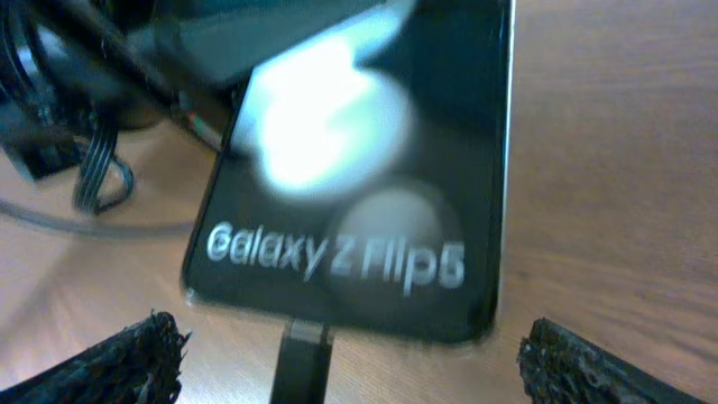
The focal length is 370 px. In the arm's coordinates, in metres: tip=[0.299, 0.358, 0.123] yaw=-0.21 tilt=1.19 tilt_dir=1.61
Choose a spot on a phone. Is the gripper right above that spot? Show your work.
Phone: pixel (348, 237)
Going straight down, the gripper lands at: (355, 334)
Gap right in the image ~ 0.017 m
Gap up in the image ~ 0.007 m
Image right, in the arm's axes = (cos(yaw), sin(yaw)) = (cos(-0.21), sin(-0.21)) = (0.978, -0.208)
Image up, in the arm's axes = (-sin(yaw), cos(yaw)) = (0.208, 0.978)
Move = gap right * image right + gap up * image up = 0.017 * (0.978, -0.208) + 0.007 * (0.208, 0.978) = (0.018, 0.003) m
Target = tip + move = (0.299, 0.358) + (0.018, 0.003) = (0.317, 0.361) m
Distance to move = sqrt(0.018**2 + 0.003**2) = 0.018 m
Lined up (within 0.02 m)? 0.018 < 0.02, so yes
